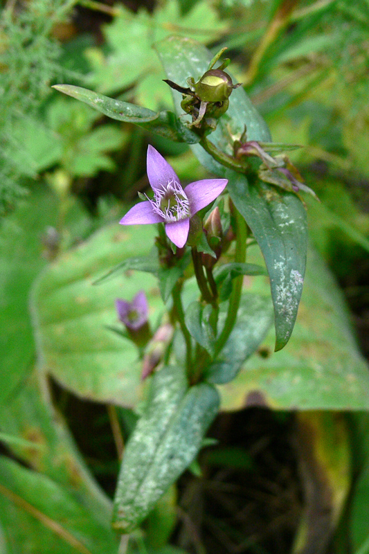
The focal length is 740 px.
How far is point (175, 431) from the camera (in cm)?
15.8
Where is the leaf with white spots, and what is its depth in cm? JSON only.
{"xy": [276, 244], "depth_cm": 12.9}
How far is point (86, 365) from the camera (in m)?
0.209
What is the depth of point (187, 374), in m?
0.163
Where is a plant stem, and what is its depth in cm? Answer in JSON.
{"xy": [235, 284], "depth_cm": 14.4}
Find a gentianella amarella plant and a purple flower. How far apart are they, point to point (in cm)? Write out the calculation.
Gentianella amarella plant: at (204, 265), depth ≈ 14.1 cm
Purple flower: at (172, 199), depth ≈ 13.3 cm
Gap across the image ≈ 1.3 cm
Depth gap = 14.1 - 13.3 = 0.8 cm
Total distance = √(gap across the image² + depth gap²) = √(1.3² + 0.8²) = 1.5 cm
